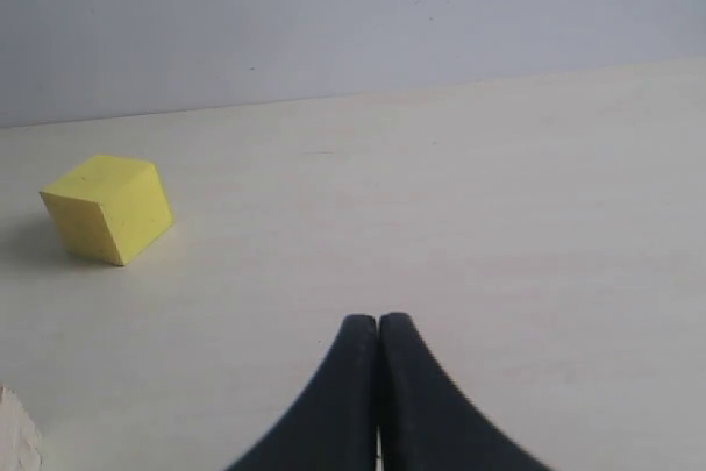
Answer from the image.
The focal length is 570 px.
(1) The gripper should point straight at the smallest bare wood cube near column 19, row 435. How far must it move in each in-plane direction? Report lengths in centimetres.
Solution: Left 17.9 cm / down 14.3 cm
(2) What lateral offset separates the yellow cube near column 109, row 208 from the gripper's fingertips? Report lengths in centimetres.
Solution: Left 18.9 cm
(3) Please report the distance between the lens and the smallest bare wood cube near column 19, row 435. Report lengths in centimetres.
Solution: 29.4 cm
(4) Moving forward 60 cm along where it's aimed, does the hand stay short of the yellow cube near column 109, row 208? Answer yes or no.
Solution: No
